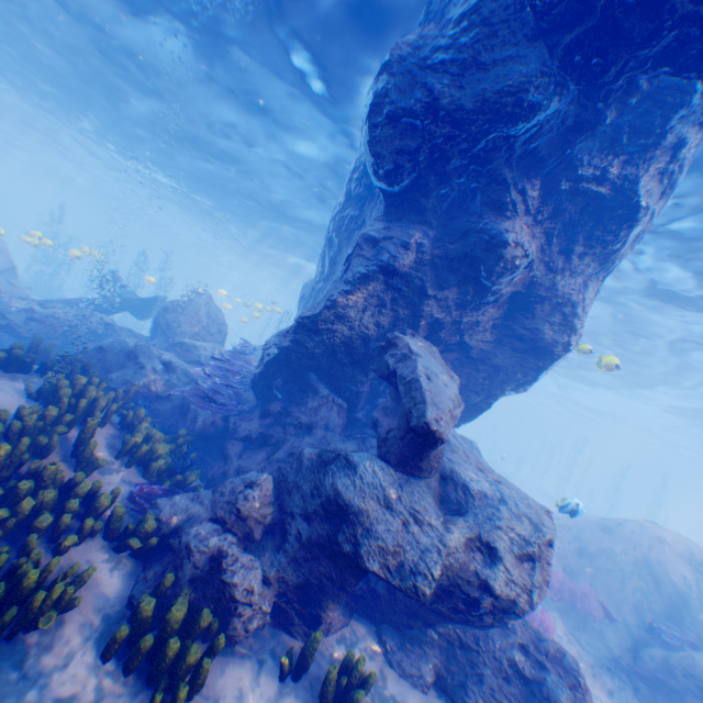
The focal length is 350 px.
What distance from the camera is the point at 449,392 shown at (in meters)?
6.25

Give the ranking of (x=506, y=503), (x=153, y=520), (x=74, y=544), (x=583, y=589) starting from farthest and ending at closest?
(x=583, y=589)
(x=506, y=503)
(x=153, y=520)
(x=74, y=544)

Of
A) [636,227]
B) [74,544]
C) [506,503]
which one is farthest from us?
[636,227]

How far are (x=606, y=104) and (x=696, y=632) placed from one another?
1476 cm

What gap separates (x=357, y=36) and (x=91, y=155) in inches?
1190

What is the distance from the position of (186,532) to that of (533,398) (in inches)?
2539

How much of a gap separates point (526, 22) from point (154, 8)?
41.0 ft

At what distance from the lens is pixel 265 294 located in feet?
235

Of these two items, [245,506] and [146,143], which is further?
[146,143]

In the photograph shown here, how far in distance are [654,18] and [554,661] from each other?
31.3ft

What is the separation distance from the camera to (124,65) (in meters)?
15.1

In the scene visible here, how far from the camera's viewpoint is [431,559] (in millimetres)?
4723

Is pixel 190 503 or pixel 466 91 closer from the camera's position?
pixel 190 503

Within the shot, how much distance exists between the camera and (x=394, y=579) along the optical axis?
4562 mm

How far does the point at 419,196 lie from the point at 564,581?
12.7m

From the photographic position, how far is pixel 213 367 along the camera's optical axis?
366 inches

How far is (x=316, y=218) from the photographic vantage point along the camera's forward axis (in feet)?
74.5

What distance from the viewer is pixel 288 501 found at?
571cm

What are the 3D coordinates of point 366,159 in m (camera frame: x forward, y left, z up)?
(7.04, -0.30, 3.84)

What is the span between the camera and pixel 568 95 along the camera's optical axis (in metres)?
5.84

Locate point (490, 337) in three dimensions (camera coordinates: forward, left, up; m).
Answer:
(8.76, -3.46, 0.34)

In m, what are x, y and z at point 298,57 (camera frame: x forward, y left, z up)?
(11.03, 1.67, 9.22)

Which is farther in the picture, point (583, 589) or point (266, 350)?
point (583, 589)
